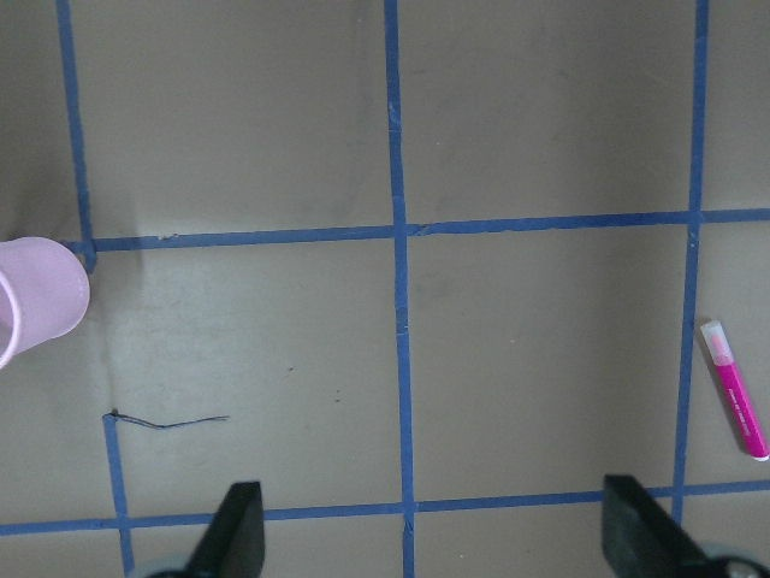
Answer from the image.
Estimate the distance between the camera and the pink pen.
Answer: 0.466 m
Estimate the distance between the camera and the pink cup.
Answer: 0.385 m
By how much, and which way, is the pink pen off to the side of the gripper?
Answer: right by 0.279 m
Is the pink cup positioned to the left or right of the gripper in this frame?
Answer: left
